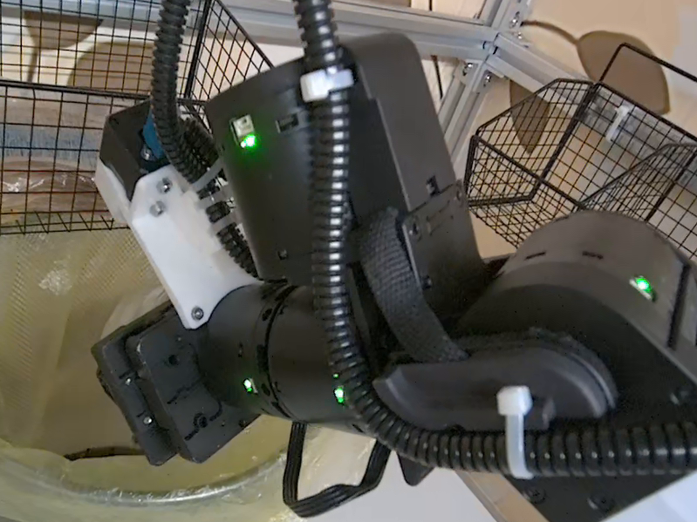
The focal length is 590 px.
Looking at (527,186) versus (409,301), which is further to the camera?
(527,186)

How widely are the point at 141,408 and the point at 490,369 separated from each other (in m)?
0.132

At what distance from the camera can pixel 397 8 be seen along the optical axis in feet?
2.052

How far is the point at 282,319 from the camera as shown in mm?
195

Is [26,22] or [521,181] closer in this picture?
[26,22]

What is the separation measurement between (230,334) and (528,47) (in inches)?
22.85

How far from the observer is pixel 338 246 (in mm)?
154

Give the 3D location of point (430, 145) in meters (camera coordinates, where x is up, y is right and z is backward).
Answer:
(0.031, 0.023, -0.186)

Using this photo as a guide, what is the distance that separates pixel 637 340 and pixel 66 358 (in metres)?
0.389

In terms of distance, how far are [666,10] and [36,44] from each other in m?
0.543

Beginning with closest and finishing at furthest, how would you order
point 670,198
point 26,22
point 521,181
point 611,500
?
point 611,500
point 26,22
point 670,198
point 521,181

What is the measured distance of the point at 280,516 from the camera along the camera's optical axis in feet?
1.080

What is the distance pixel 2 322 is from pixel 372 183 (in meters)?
0.292

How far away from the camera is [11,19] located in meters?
0.412

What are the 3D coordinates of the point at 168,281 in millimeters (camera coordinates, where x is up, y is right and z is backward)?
(-8, -66, -208)

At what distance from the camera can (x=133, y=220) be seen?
20.3 centimetres

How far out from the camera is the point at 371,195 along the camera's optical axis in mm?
169

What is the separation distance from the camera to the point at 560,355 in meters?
0.148

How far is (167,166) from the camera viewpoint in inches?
8.08

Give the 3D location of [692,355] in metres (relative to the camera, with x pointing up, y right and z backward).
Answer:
(-0.022, 0.081, -0.149)

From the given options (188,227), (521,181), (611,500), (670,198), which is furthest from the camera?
(521,181)

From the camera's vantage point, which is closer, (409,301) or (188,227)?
(409,301)

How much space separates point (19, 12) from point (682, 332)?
0.445 m
